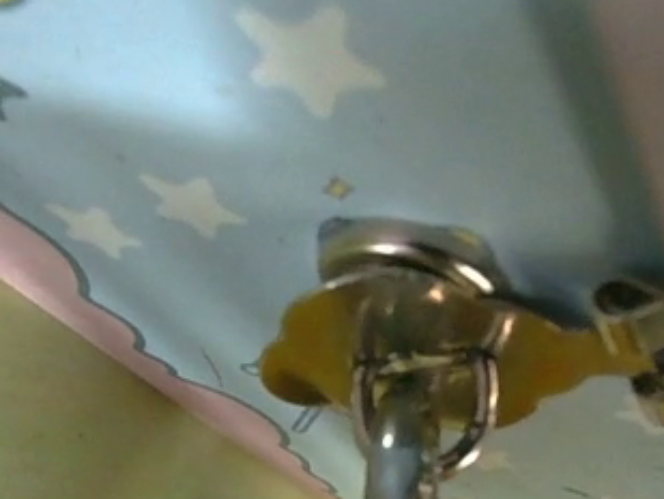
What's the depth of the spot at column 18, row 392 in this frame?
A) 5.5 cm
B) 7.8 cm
B
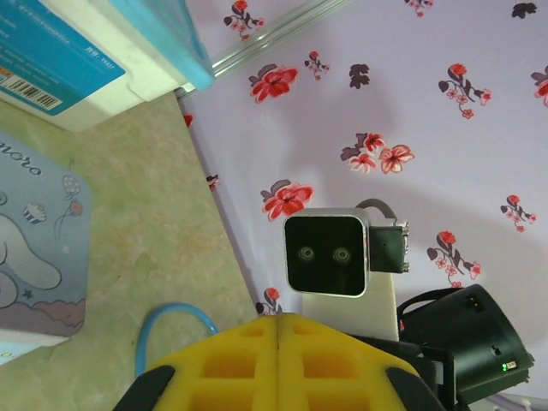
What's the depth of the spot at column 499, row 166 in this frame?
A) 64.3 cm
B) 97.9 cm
A
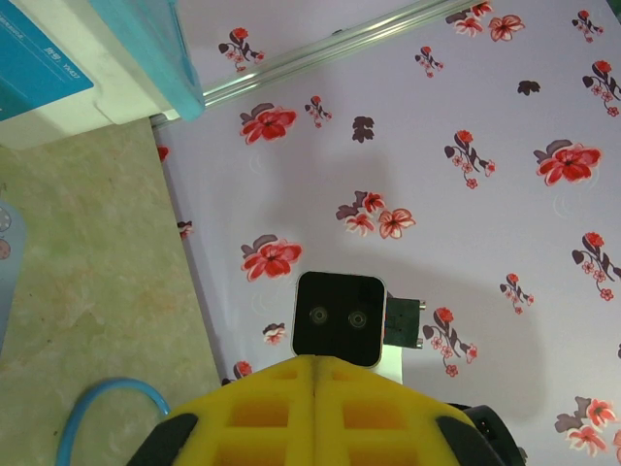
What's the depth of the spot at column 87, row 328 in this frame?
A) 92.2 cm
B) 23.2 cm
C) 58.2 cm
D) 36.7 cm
D
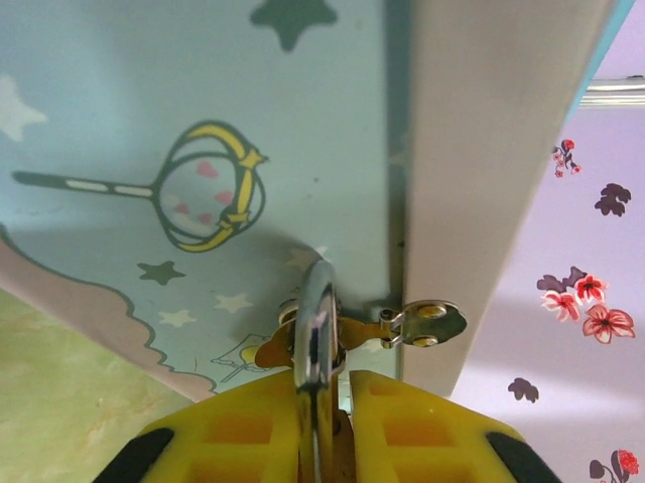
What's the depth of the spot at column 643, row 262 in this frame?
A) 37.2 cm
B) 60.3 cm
B
